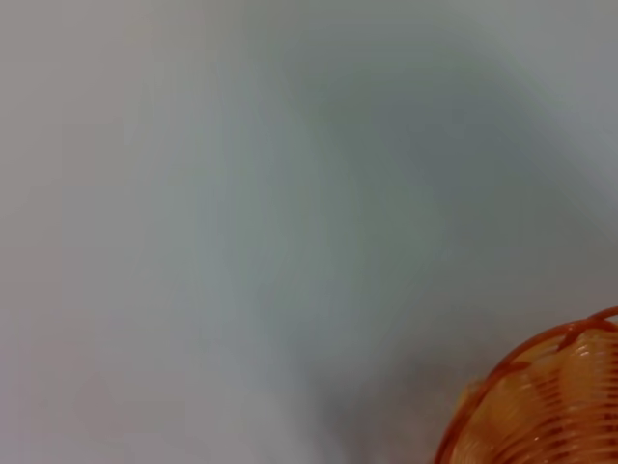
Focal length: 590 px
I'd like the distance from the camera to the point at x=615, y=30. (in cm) Close to 29.2cm.
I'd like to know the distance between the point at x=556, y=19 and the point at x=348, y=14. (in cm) approx 10.4cm
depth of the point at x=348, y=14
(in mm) About 275mm from the camera.
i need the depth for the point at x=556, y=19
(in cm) The point at x=556, y=19 sits about 29.0cm away.
